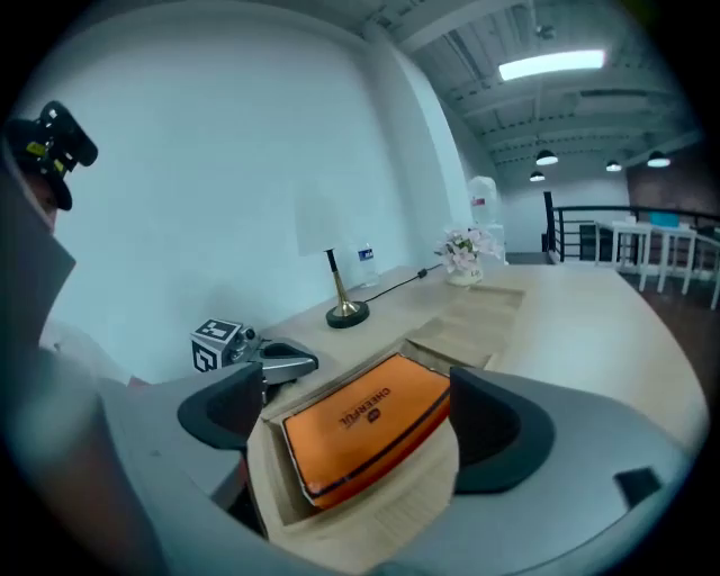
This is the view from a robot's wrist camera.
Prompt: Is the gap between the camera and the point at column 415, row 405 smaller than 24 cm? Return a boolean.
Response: true

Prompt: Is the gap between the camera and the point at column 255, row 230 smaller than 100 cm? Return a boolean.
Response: true

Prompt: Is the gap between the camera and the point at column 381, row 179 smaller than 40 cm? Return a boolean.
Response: false

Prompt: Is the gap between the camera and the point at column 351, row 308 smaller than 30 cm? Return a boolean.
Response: false

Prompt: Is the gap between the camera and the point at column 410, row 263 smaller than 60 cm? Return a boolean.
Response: false

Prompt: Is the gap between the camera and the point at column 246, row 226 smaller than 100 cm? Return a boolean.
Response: true

